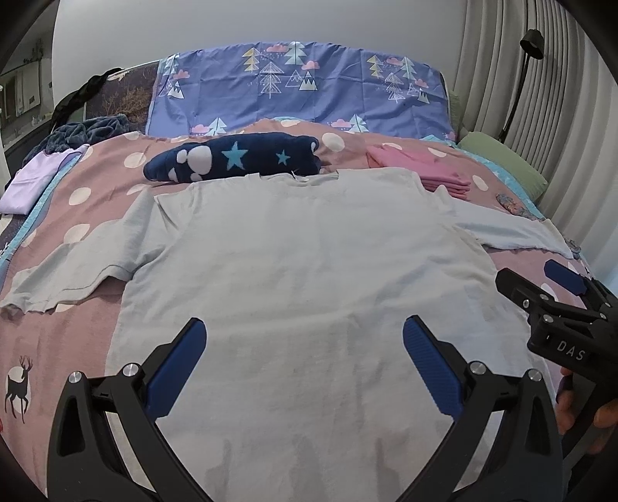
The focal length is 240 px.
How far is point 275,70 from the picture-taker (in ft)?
2.658

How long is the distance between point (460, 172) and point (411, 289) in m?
0.645

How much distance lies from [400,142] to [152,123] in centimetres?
97.0

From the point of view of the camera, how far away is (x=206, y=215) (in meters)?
0.303

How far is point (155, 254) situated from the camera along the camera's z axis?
24.2 centimetres

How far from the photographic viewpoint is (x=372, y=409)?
0.148 meters

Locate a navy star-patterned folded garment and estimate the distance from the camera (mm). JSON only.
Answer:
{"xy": [236, 160], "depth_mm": 418}

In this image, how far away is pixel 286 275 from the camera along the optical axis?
0.239 meters

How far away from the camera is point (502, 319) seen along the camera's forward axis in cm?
19.7

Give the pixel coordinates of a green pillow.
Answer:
(502, 158)

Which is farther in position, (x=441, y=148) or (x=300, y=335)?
(x=441, y=148)

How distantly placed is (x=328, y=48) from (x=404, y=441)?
1275 millimetres

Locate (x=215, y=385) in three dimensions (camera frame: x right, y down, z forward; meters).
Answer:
(-0.070, 0.103, 0.153)

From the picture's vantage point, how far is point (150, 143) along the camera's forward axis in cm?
58.2

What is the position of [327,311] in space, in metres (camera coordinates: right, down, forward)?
(0.019, 0.053, 0.211)

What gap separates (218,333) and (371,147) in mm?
625

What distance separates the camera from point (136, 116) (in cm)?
74.7

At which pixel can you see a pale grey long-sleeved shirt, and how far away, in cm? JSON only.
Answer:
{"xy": [309, 263], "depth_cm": 25.5}

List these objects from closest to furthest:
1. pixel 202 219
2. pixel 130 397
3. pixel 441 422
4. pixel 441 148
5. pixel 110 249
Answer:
pixel 130 397, pixel 441 422, pixel 110 249, pixel 202 219, pixel 441 148

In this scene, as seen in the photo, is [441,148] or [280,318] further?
[441,148]
